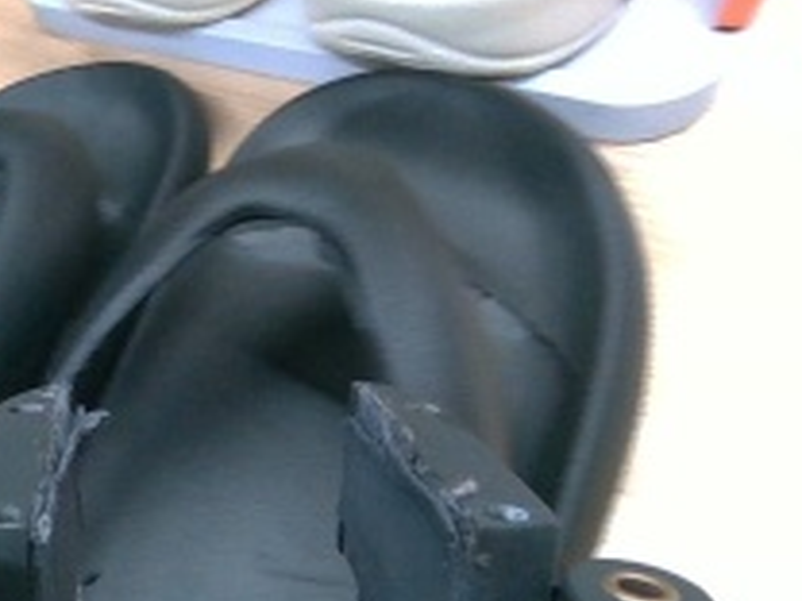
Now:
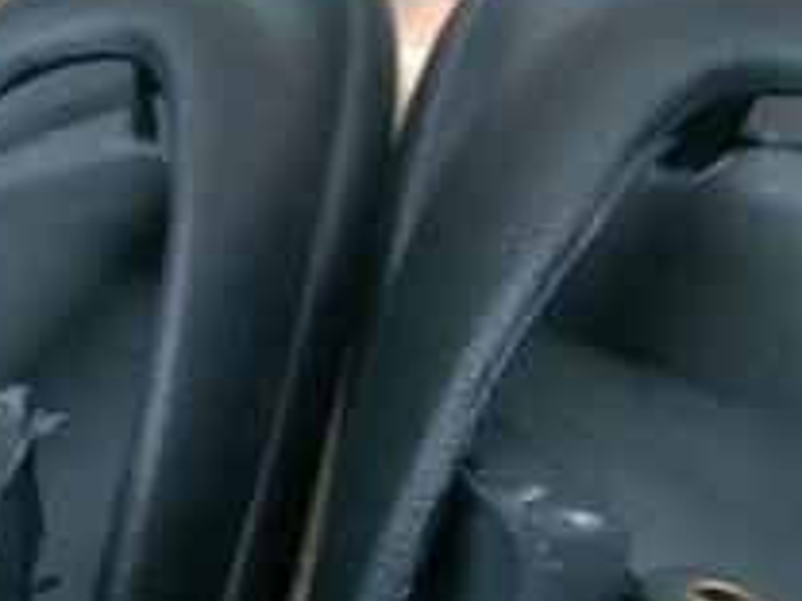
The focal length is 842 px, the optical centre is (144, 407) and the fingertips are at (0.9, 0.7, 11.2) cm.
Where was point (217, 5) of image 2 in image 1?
[46, 143]
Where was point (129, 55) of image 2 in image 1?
out of view
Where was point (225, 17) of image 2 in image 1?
[48, 150]
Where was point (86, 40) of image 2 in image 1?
out of view
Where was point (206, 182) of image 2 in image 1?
[8, 253]
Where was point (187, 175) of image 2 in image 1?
out of view
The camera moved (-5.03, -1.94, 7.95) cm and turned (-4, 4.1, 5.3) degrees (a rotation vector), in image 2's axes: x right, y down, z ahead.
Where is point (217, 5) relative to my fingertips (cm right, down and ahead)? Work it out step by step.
Match in image 1: (46, 143)
Lens distortion: small
Corrected for the turn = (46, 143) rotated by (4, -4.1, -5.3) degrees = (-47, 87)
Disparity in x = -47 - 217 = -264 px
Pixels from centre = -47 - 144 = -191 px
Depth = (focal length · move right - pixels from centre · move ahead) / disparity = (842 · (-5.03) - (-191) · 7.95) / (-264) = (-4235.26 - (-1518.45)) / (-264) = -2716.81 / (-264) = 10.3 cm
Right of the camera = (x - centre x) · depth / focal length = (217 - 144) · 10.3 / 842 = 0.9 cm
Down from the camera = (y - centre y) · depth / focal length = (5 - 407) · 10.3 / 842 = -4.9 cm
From the fingertips = (right, down, depth) - fingertips = (0.9, -4.9, 10.3) - (0.9, 0.7, 11.2) = (0.0, -5.6, -0.9) cm
Would the fingertips close on that exact spot? no
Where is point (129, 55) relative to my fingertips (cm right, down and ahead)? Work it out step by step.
Match in image 1: out of view, so can't triangulate
Estimated depth ≈ 11.2 cm
Right of the camera = (x - centre x) · depth / focal length = (129 - 144) · 11.2 / 842 = -0.2 cm
Down from the camera = (y - centre y) · depth / focal length = (55 - 407) · 11.2 / 842 = -4.7 cm
From the fingertips = (right, down, depth) - fingertips = (-0.2, -4.7, 11.2) - (0.9, 0.7, 11.2) = (-1.1, -5.4, 0.0) cm
Would the fingertips close on that exact spot? no
